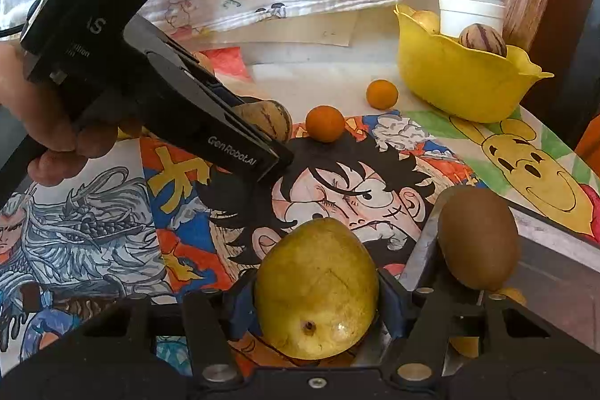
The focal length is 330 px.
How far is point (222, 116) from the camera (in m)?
0.136
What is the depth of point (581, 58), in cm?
46.8
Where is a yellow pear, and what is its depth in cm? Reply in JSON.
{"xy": [316, 291], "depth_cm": 10.5}
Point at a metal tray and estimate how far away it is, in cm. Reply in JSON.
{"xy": [590, 291], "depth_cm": 18.5}
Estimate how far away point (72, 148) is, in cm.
12.2
